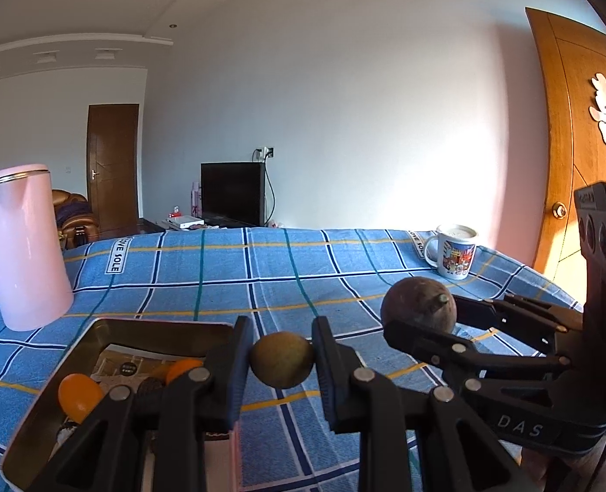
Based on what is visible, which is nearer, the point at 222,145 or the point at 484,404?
the point at 484,404

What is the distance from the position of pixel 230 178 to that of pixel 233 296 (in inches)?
64.20

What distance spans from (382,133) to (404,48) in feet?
1.712

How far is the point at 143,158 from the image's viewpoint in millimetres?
3537

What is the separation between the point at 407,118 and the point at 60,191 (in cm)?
401.1

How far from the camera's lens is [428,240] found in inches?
21.33

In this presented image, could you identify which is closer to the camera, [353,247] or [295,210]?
[353,247]

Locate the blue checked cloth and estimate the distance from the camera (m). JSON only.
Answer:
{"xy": [246, 272], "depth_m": 0.420}

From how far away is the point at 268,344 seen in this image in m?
0.100

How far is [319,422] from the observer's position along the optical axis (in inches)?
6.80

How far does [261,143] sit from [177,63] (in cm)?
211.2

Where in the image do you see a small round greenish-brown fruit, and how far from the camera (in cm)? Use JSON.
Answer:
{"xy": [282, 359], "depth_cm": 9.7}

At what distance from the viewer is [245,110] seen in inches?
73.30

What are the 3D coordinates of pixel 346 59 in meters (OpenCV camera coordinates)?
(0.274, -1.089, 1.256)

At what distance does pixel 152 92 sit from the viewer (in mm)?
3051

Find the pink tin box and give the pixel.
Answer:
[72,368]

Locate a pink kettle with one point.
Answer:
[27, 247]

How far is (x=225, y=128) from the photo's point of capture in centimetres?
205.9

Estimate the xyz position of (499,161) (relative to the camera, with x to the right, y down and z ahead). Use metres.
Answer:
(0.884, -0.383, 0.904)

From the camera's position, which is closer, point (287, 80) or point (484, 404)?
point (484, 404)

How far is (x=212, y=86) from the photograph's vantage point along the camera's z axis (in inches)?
82.30
